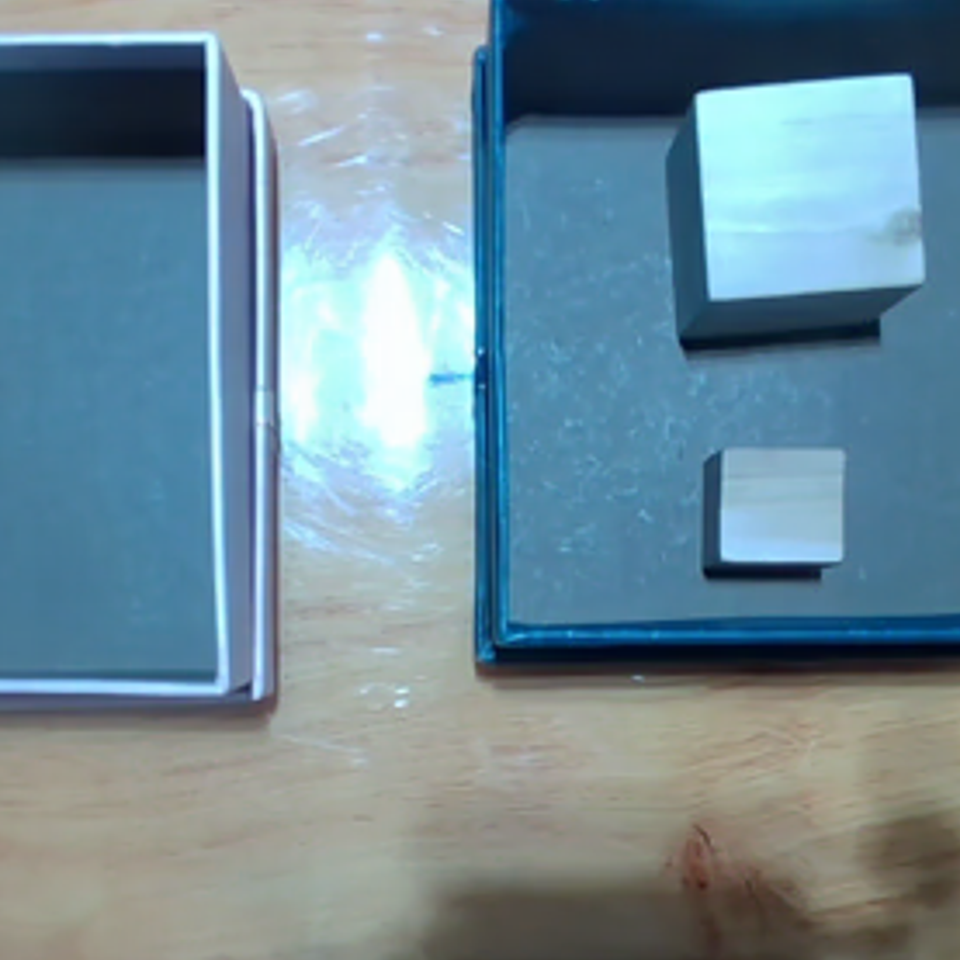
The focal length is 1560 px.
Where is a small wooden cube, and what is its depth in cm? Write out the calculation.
Pixel: (767, 486)
Edge pixels: (705, 511), (840, 511)
Span in the image = 840 - 705 = 135 px
Physical span ~ 3.3 cm
Depth = focal length * physical span / span in the image = 1560 * 3.3 / 135 = 38.1 cm
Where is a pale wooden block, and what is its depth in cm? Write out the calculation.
Pixel: (791, 168)
Edge pixels: (670, 219), (918, 199)
Span in the image = sqrt((918 - 670)**2 + (219 - 199)**2) = 249 px
Physical span ~ 6.0 cm
Depth = focal length * physical span / span in the image = 1560 * 6.0 / 249 = 37.6 cm
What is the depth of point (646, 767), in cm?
42.5
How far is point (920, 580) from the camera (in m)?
0.417
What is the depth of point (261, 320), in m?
0.392
